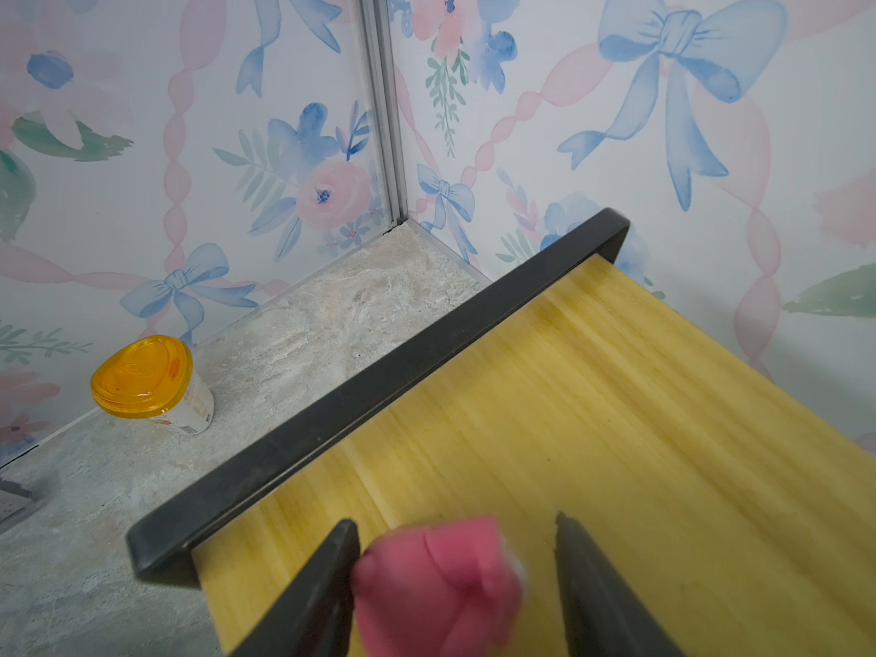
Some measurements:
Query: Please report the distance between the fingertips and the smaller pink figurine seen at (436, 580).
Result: Something like 1.0 centimetres.
